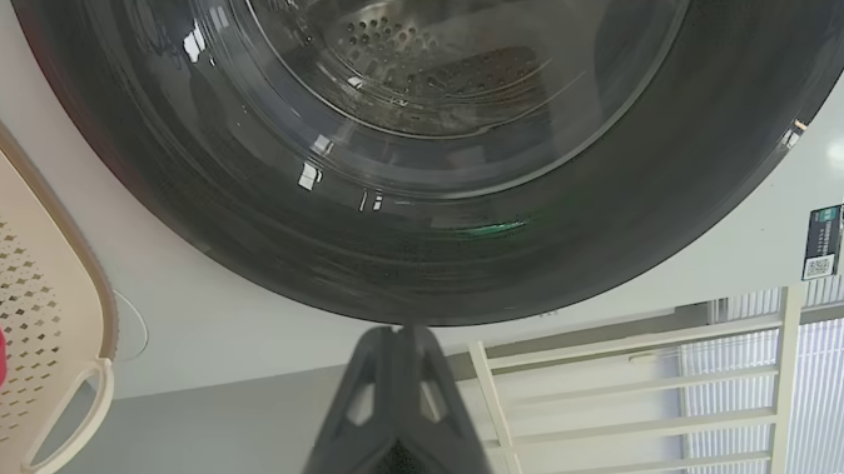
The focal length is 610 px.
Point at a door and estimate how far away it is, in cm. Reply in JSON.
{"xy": [756, 119], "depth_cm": 36.6}
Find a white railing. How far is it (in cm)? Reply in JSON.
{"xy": [644, 458], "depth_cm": 214.2}
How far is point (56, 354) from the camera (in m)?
0.496
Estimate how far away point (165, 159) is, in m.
0.410
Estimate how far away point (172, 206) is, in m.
0.430
